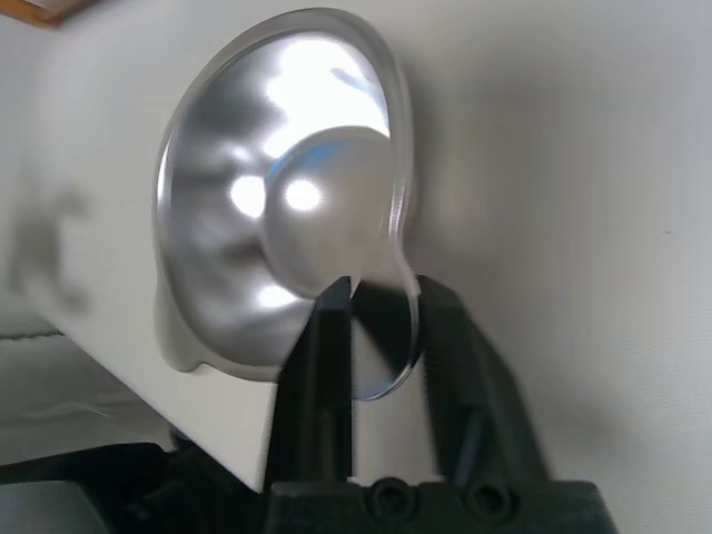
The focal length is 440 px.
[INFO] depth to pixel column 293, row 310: 16.7 centimeters.
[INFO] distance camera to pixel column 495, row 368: 8.1 centimeters.
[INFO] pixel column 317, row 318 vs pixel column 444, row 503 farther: Pixel column 317, row 318.
